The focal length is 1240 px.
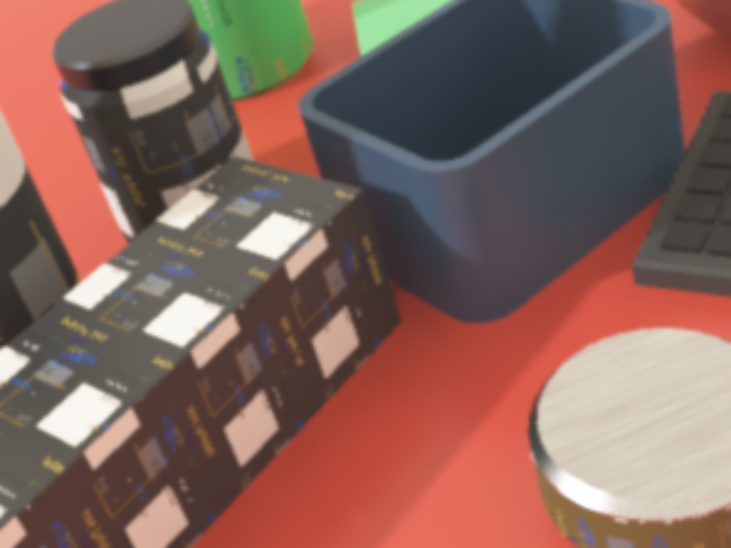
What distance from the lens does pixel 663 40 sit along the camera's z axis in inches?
20.15

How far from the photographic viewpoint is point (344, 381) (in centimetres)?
50.4

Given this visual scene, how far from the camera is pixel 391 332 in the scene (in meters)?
0.522

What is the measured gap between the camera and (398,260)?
530 mm

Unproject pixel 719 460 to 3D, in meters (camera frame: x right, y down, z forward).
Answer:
(0.109, 0.057, 0.386)

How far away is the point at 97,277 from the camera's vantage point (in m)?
0.479

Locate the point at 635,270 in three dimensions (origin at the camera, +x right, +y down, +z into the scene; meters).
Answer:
(0.109, -0.002, 0.502)

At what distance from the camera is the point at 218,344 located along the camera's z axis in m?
0.441

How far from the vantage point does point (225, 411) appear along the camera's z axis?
453mm

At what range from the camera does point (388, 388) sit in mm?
497

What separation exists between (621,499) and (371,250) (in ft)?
0.516

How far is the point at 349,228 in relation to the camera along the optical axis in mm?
483

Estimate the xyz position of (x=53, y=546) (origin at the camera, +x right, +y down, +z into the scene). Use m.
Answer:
(-0.101, 0.088, 0.404)
